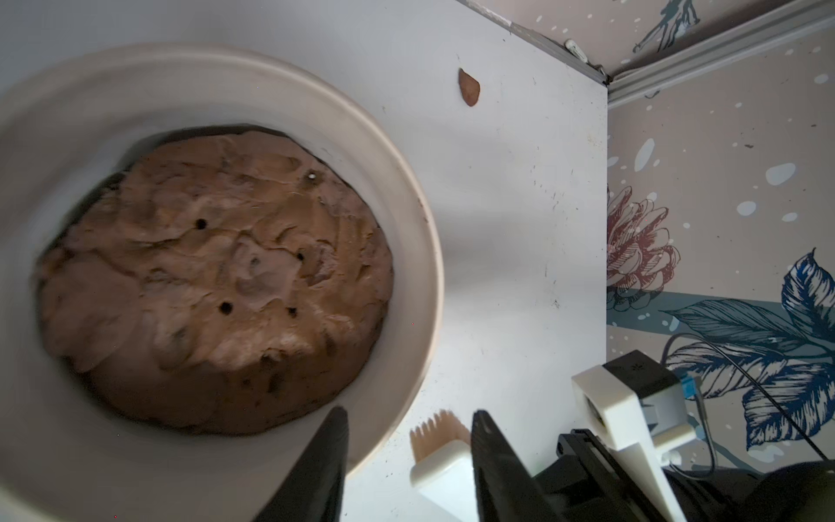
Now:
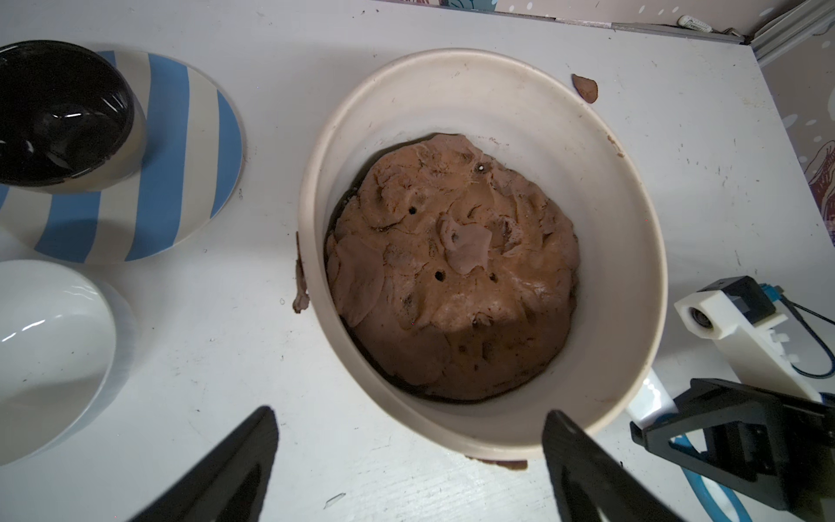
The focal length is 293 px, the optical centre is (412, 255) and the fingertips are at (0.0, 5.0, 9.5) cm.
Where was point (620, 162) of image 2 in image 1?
[425, 227]
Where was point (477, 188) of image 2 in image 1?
[297, 203]
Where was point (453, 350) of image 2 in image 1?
[231, 388]
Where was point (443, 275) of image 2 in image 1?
[230, 307]
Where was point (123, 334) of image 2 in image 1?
out of view
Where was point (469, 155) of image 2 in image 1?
[297, 160]
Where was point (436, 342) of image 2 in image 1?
[208, 382]
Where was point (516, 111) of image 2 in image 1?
[341, 136]
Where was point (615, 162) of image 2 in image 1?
[421, 225]
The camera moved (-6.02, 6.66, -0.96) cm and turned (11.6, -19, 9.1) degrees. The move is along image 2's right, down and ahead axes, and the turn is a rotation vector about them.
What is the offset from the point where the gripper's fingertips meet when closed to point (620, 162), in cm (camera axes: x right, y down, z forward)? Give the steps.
In image 1: (425, 227)
Lens distortion: small
Corrected for the turn = (425, 227) rotated by (-11.6, 19, -9.1) degrees = (527, 277)
Shift in y = 277 - 162 = 115 px
Pixels from centre = 277 - 255 = 22 px
Depth = (focal length * move down - pixels from centre * move ahead) / shift = (293 * 6.66 - 22 * (-0.96)) / 115 = (1951.38 - (-21.12)) / 115 = 1972.5 / 115 = 17.2 cm
Right of the camera: about 12.3 cm
Down from the camera: about -5.0 cm
From the fingertips = (right, down, depth) - fingertips = (12.3, -5.0, 17.2) - (0.0, 5.0, 9.5) = (12.3, -10.0, 7.7) cm
Between the fingers? no
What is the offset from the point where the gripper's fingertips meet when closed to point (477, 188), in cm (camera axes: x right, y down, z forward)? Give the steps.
In image 1: (297, 203)
Lens distortion: small
Corrected for the turn = (297, 203) rotated by (-11.6, 19, -9.1) degrees = (398, 275)
Shift in y = 275 - 188 = 87 px
Pixels from centre = 275 - 255 = 20 px
Depth = (focal length * move down - pixels from centre * move ahead) / shift = (293 * 6.66 - 20 * (-0.96)) / 87 = (1951.38 - (-19.2)) / 87 = 1970.58 / 87 = 22.7 cm
Right of the camera: about 5.0 cm
Down from the camera: about -4.8 cm
From the fingertips = (right, down, depth) - fingertips = (5.0, -4.8, 22.7) - (0.0, 5.0, 9.5) = (5.0, -9.8, 13.2) cm
Between the fingers? no
